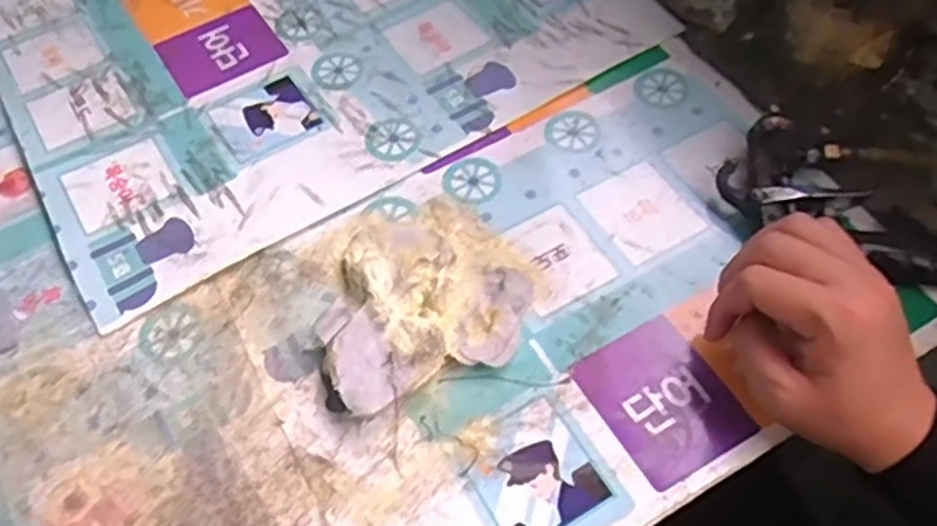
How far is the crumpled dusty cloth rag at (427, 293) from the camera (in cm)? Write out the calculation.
Edge pixels: (319, 329), (543, 280)
Physical size ~ 13.8 cm
Apparent size = sqrt((543 - 319)**2 + (329 - 280)**2) = 229 px
Focal length ~ 770 px
Distance = focal length * physical size / apparent size = 770 * 13.8 / 229 = 46.4 cm
